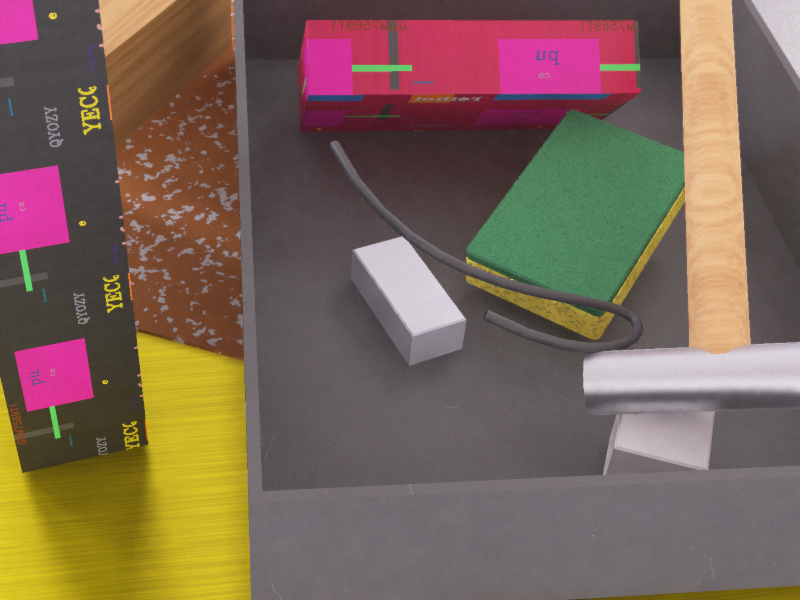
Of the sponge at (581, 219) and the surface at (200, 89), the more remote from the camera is the surface at (200, 89).
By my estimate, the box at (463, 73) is sixty-three centimetres from the camera.
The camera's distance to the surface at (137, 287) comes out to sixty-one centimetres.
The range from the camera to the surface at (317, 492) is forty-three centimetres.
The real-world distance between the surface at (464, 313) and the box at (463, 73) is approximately twelve centimetres.
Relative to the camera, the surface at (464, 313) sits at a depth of sixty-one centimetres.
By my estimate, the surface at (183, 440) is fifty-four centimetres from the camera.
